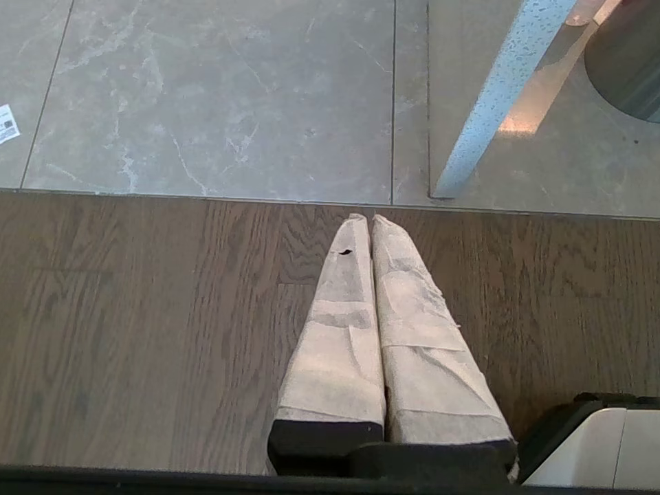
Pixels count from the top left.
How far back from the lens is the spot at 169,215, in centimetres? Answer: The spot at 169,215 sits about 74.2 cm away.
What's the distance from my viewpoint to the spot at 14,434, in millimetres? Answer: Around 646 mm.
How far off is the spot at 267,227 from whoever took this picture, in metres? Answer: Roughly 0.738 m from the viewpoint.
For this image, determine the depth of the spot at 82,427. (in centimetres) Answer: Close to 64.8 cm.
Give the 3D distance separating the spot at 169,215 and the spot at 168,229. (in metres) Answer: About 0.024 m apart.
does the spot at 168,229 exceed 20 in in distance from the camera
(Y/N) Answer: Y
